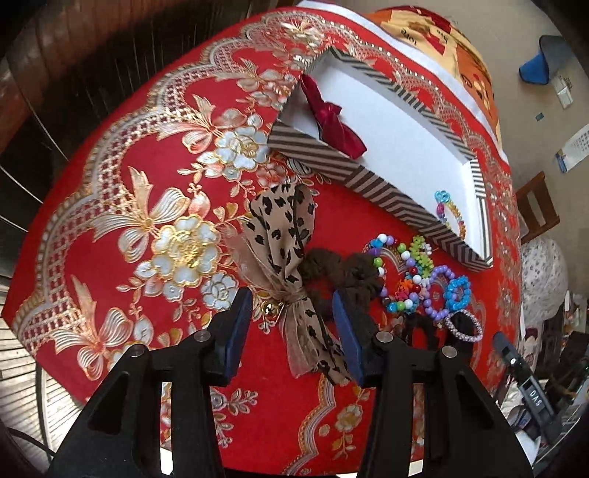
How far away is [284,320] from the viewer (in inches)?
6.29

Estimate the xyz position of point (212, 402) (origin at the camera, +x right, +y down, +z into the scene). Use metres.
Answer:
(-0.057, 0.118, 0.127)

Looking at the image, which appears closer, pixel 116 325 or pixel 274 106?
pixel 116 325

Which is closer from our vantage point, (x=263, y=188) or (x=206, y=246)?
(x=206, y=246)

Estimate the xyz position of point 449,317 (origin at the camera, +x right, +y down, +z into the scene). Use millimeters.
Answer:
(187, 91, 210)

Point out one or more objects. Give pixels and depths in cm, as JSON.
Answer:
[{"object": "patterned ribbon bow", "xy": [284, 254], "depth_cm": 15.2}]

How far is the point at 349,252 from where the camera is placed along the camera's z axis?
194mm

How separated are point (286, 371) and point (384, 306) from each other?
0.104 meters

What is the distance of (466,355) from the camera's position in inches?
7.05

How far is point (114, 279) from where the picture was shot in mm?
129

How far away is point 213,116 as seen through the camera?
0.188 meters

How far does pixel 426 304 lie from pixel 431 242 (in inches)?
3.02

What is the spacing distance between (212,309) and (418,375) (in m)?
0.133

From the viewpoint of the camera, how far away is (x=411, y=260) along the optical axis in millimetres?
204

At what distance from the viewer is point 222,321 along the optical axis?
0.283ft

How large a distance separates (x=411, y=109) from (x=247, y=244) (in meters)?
0.343

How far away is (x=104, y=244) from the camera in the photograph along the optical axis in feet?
0.431

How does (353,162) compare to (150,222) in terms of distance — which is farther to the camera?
(353,162)
